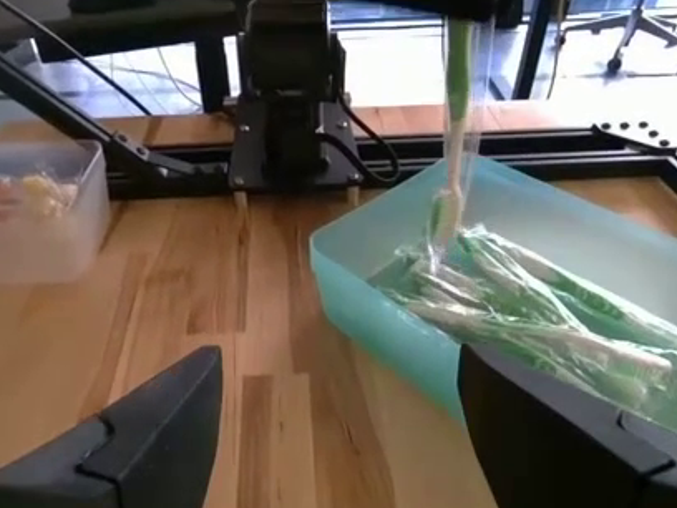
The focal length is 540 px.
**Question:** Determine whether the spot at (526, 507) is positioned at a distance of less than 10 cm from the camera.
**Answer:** yes

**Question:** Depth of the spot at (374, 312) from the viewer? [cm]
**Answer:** 34.3 cm

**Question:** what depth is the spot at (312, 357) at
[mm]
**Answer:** 371 mm

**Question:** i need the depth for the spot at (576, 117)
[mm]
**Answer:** 626 mm

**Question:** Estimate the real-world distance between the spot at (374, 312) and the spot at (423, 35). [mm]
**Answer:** 3279 mm

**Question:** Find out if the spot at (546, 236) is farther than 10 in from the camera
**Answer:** yes

